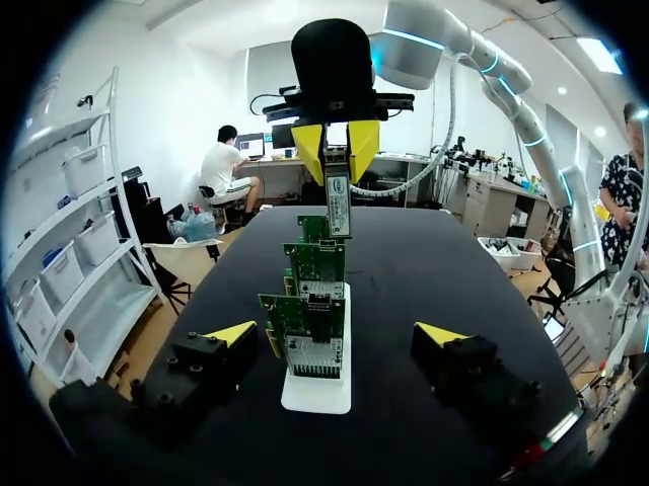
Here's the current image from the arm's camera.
[INFO] measured depth of the slim silvery optical module @ column 339, row 203: 12.4 cm
[INFO] distance camera to the surface at column 202, row 186: 184.6 cm
[INFO] the slim silvery optical module @ column 339, row 203 → the surface at column 511, row 232 length: 252.0 cm
[INFO] the surface at column 168, row 349 distance from lens: 23.1 cm
[INFO] which farther the surface at column 295, row 324 or the surface at column 501, row 178: the surface at column 501, row 178
